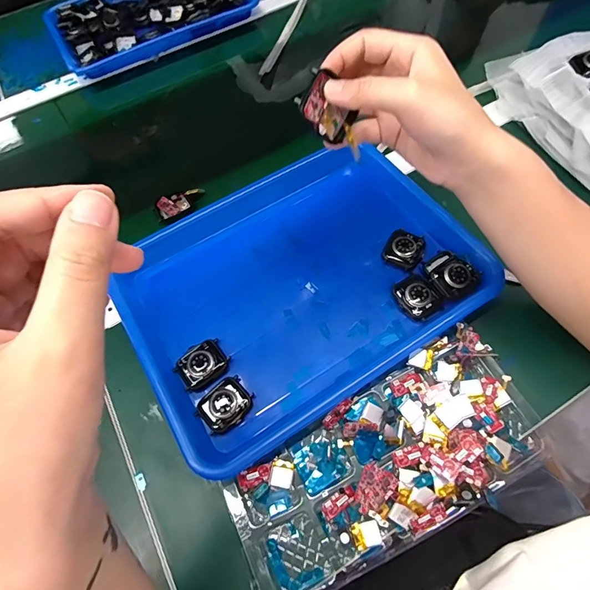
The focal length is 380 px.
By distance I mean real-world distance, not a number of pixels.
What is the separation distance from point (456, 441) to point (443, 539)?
5.36 inches

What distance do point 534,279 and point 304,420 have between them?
8.71 inches

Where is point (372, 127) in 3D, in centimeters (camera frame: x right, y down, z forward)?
(5.9, -12.8, 29.2)

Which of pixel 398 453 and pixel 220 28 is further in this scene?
pixel 220 28

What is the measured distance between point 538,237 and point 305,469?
256mm

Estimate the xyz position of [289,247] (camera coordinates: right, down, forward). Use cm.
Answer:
(-0.6, -5.0, 40.7)

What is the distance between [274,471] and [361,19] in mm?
937

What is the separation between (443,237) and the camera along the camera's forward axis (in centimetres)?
39.0

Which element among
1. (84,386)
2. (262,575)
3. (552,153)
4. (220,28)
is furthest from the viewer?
(220,28)

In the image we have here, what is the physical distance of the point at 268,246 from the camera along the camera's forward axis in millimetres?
412

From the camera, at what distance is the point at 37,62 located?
0.67 meters

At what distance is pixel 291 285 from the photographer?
38.6cm

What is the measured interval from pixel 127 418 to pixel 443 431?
0.28 metres

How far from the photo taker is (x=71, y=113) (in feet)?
2.05

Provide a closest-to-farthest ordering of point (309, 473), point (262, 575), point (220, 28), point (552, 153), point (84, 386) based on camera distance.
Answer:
point (84, 386) → point (262, 575) → point (309, 473) → point (552, 153) → point (220, 28)

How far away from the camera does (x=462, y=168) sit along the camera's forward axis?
260mm

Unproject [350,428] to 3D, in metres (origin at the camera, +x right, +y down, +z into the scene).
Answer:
(0.047, 0.113, 0.325)

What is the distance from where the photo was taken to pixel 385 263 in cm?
38.6

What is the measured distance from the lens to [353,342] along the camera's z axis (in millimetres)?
357

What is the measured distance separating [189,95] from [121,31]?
0.520 ft

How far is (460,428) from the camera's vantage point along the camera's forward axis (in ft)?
1.03

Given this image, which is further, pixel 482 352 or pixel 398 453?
pixel 482 352

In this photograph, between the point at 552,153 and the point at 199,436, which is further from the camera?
the point at 552,153
